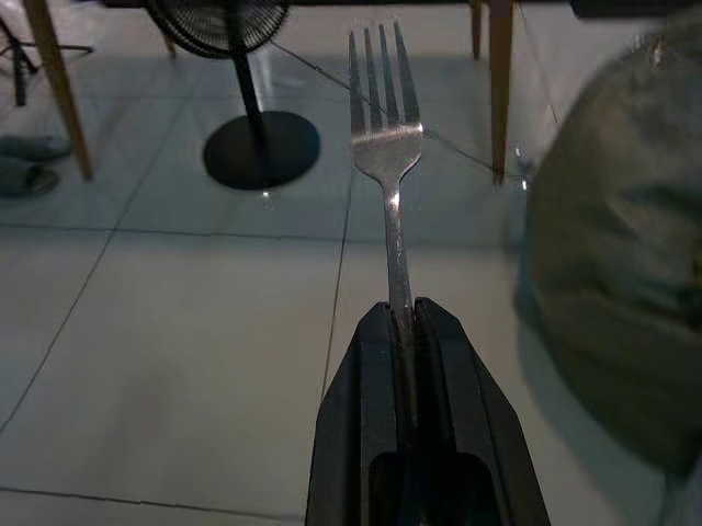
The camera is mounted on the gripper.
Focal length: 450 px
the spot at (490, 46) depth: 0.900 m
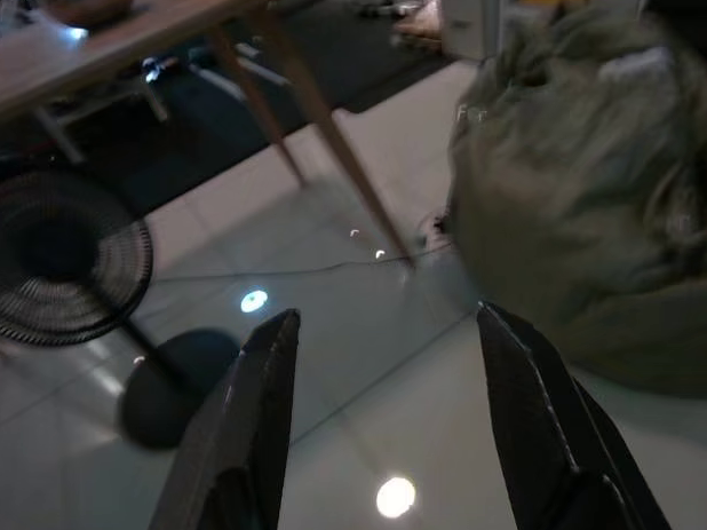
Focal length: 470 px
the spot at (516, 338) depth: 0.091 m
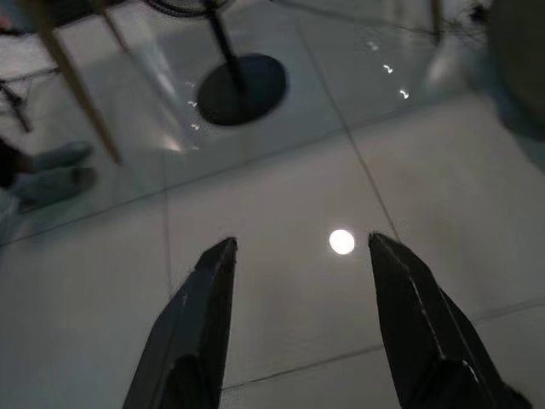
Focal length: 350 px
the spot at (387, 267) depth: 0.095 m
